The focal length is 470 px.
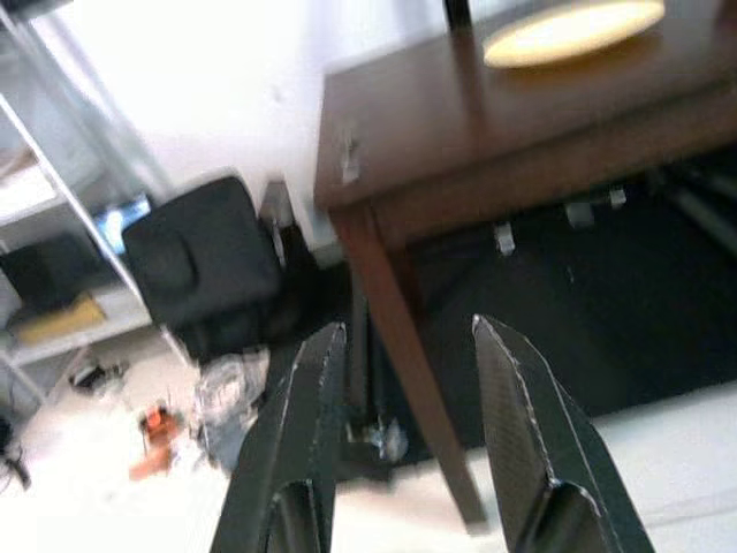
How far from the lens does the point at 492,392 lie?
0.312 feet

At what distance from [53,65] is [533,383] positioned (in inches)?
63.04

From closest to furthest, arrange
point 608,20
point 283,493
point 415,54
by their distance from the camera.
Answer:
point 283,493, point 608,20, point 415,54

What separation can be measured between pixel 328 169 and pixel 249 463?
1.466 feet

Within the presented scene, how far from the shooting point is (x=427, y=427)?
0.63 meters

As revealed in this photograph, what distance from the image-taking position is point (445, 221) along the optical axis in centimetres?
44.9

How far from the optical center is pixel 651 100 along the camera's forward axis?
1.289 ft

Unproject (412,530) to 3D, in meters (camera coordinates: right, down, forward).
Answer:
(0.070, 0.459, 0.831)

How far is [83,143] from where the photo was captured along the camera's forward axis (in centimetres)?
133.6

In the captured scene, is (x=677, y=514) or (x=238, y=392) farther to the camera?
(x=238, y=392)

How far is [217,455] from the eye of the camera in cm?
106.9

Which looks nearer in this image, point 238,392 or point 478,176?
point 478,176

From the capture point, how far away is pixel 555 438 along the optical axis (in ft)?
0.24

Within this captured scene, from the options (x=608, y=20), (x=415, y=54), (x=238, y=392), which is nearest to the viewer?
(x=608, y=20)

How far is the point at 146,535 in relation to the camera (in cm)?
100.5

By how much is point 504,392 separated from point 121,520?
1260 millimetres

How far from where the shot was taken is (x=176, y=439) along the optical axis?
3.949 ft

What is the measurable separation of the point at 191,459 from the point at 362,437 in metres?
0.49

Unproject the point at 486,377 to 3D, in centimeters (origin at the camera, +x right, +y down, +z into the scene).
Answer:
(2.4, 2.3, 10.1)

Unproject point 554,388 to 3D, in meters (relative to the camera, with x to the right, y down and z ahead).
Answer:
(0.032, 0.021, 0.083)

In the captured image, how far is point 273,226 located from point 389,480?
2.159 ft

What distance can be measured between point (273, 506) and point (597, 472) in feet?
0.16

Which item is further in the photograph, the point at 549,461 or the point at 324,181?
the point at 324,181
